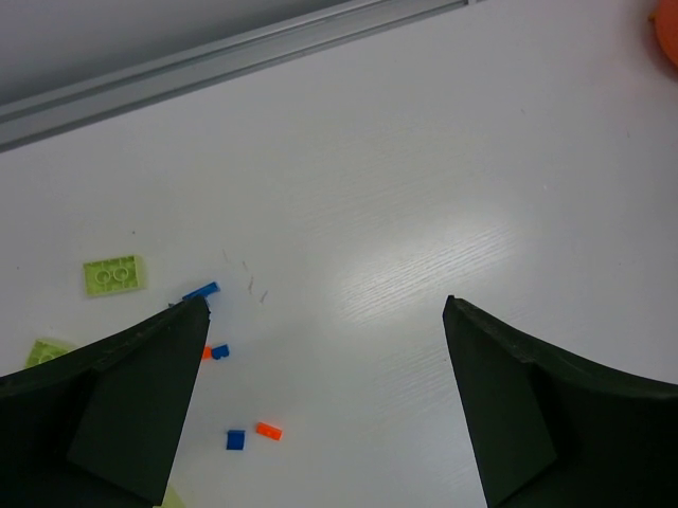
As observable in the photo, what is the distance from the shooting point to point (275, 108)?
1.456ft

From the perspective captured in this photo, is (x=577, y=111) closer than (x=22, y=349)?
No

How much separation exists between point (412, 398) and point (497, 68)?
38.5 centimetres

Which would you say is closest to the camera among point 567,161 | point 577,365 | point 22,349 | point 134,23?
point 577,365

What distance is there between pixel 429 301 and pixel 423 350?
52mm

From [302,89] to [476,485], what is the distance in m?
0.45

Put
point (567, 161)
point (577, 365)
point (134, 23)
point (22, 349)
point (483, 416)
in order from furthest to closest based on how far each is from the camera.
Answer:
point (567, 161) → point (134, 23) → point (22, 349) → point (483, 416) → point (577, 365)

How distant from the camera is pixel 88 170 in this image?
1.353 ft

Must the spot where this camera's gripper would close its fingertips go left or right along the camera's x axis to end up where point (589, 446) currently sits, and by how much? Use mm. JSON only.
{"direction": "right", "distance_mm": 45}

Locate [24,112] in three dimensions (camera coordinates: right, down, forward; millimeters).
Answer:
(-327, -146, 423)

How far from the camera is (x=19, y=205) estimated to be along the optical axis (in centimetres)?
40.0

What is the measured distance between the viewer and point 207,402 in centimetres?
39.6

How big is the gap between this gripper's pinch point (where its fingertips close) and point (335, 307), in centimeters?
27.6

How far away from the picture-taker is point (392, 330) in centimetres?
42.6

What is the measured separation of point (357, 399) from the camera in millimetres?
413

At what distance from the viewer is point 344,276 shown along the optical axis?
16.85 inches

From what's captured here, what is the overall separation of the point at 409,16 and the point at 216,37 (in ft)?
0.74

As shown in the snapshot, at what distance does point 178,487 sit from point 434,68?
0.51 m

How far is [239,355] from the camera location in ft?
1.33

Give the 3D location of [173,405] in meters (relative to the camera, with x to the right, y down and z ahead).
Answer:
(-0.049, 0.044, 0.120)

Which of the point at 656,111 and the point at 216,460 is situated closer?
the point at 216,460

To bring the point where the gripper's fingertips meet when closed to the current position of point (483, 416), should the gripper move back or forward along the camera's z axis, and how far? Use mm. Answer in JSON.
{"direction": "back", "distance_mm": 39}

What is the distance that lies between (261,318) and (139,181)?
0.18 m

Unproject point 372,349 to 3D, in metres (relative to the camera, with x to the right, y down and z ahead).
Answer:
(0.030, 0.096, 0.421)

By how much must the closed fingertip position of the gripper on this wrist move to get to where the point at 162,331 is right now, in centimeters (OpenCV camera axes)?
(-4.3, 0.3, -3.6)

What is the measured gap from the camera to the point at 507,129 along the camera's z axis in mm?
472

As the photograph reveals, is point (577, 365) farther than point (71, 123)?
No
